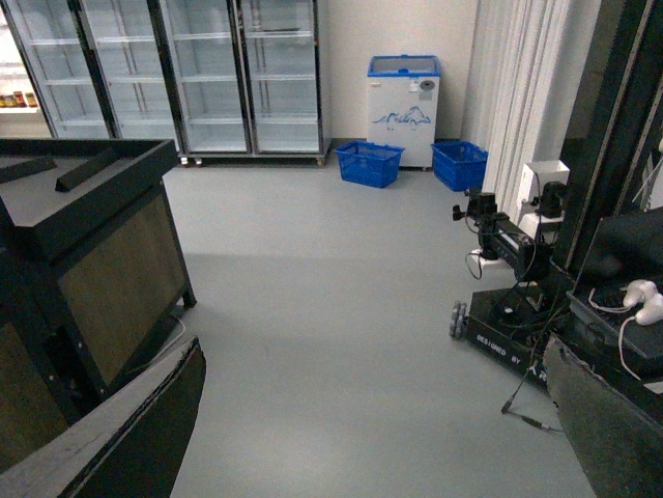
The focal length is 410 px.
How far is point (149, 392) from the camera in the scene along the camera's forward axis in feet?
0.256

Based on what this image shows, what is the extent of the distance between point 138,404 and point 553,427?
0.088 m

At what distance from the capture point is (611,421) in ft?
0.251

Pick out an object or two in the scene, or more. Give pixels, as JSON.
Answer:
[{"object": "white chest freezer", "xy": [402, 105]}]

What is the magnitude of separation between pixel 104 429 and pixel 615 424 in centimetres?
9.2

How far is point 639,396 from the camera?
8.2cm

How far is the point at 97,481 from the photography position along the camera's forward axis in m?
0.063

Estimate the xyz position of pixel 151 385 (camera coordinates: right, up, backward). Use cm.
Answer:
(-3.5, -2.6, -8.0)

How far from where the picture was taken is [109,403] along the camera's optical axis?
7.6cm

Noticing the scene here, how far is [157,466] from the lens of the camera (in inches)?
3.14

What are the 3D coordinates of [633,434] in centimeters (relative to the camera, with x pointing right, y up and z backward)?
(5.3, -3.2, -7.2)

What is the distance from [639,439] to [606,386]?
0.040ft

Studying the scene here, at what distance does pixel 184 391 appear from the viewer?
0.289 feet

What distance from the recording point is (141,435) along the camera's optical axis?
73mm
